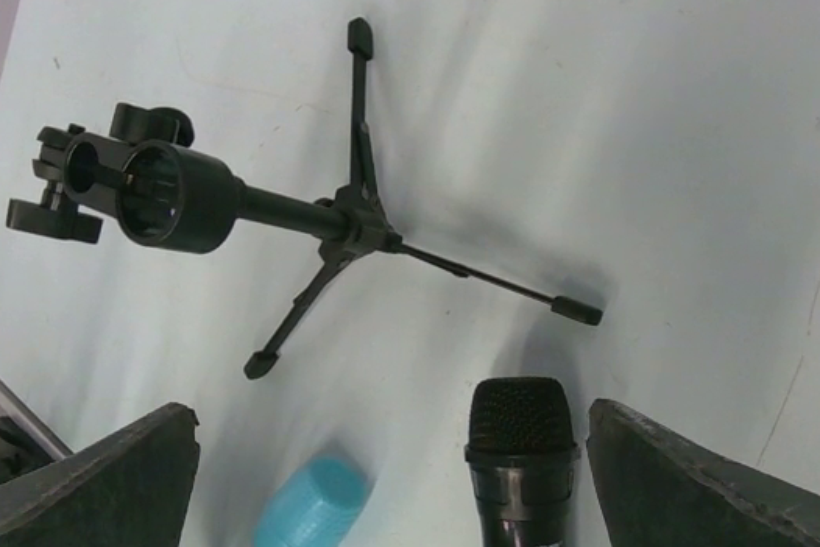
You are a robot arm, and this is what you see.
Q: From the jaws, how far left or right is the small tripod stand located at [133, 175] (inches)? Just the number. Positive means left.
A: 2.8
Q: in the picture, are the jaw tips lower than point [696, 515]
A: No
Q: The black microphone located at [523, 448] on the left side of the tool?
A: No
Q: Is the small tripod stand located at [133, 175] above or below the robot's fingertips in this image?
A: Above
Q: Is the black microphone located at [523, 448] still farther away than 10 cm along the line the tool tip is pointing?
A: No
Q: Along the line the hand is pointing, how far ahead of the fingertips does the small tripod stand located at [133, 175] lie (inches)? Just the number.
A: 2.7
